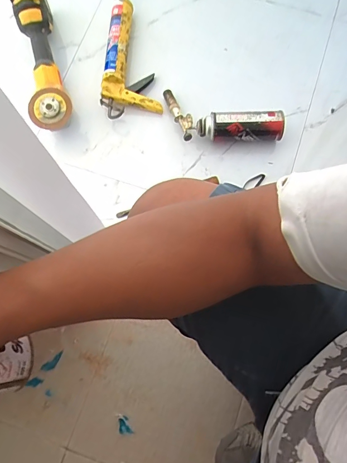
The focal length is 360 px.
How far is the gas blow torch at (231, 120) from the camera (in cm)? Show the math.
Opposite edges: (166, 104), (285, 127)
Actual size ~ 28.1 cm
Size in the image = sqrt((285 - 166)**2 + (127 - 104)**2) = 121 px
Distance from the camera = focal length * actual size / size in the image = 360 * 28.1 / 121 = 83.6 cm
